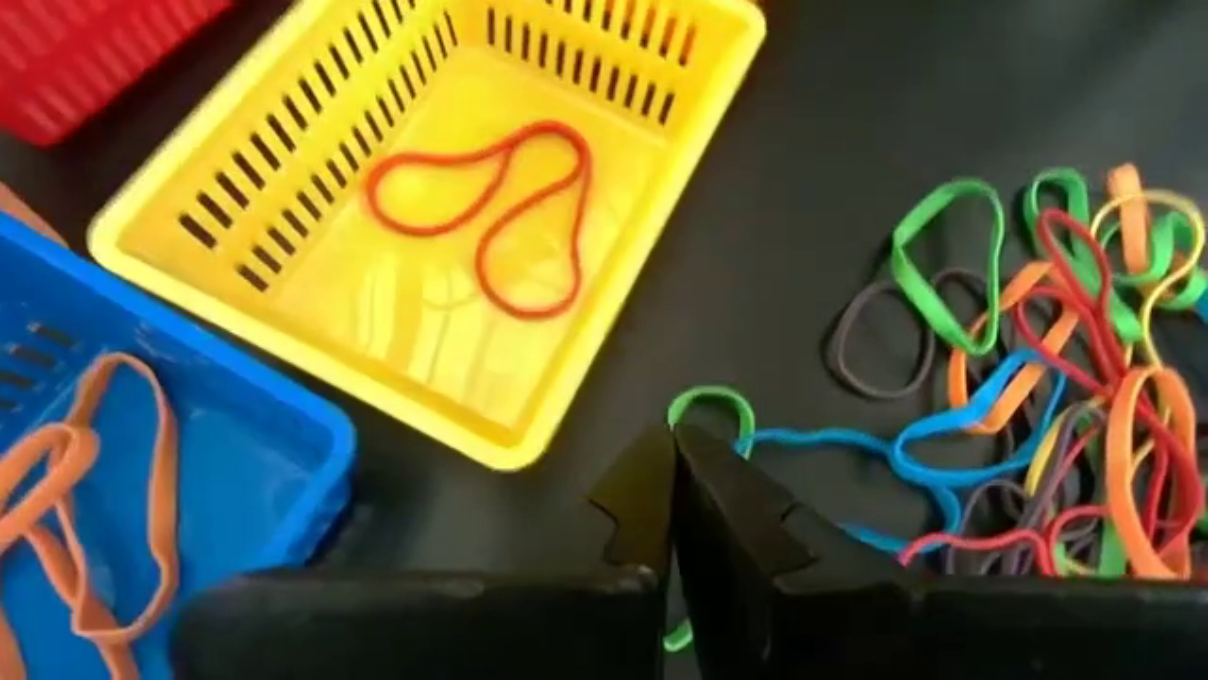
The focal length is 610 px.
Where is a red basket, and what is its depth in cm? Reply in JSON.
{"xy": [82, 46], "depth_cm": 18.4}
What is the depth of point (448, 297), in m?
0.20
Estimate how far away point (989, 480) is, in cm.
19.1
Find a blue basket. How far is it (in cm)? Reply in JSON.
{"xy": [233, 507], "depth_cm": 17.0}
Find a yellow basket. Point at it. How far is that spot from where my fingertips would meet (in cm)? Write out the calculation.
Where the fingertips would meet: pixel (666, 453), depth ≈ 11.0 cm
Yellow basket: pixel (236, 227), depth ≈ 16.6 cm
Forward = object depth - fingertip depth = 16.6 - 11.0 = 5.6 cm
Right of the fingertips ≈ -11.2 cm
Down from the fingertips ≈ -5.2 cm
Distance = sqrt(forward^2 + right^2 + down^2) = sqrt(5.6^2 + (-11.2)^2 + (-5.2)^2) = 13.6 cm
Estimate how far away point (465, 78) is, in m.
0.22
